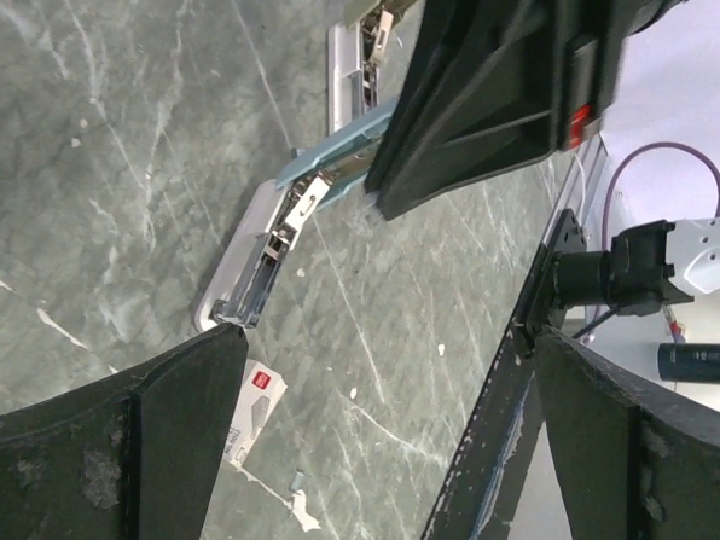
Question: So how far away from us is the spot at pixel 533,395 in this picture?
Answer: 21.4 in.

Question: farther from camera: the spot at pixel 312,493 or the spot at pixel 596,42?
Answer: The spot at pixel 312,493.

Question: Which of the spot at pixel 580,424 and the spot at pixel 114,42 is at the greater distance from the camera?
Answer: The spot at pixel 114,42.

Question: Which would the camera see as farther away: the spot at pixel 0,331 or the spot at pixel 623,33?
Answer: The spot at pixel 0,331.

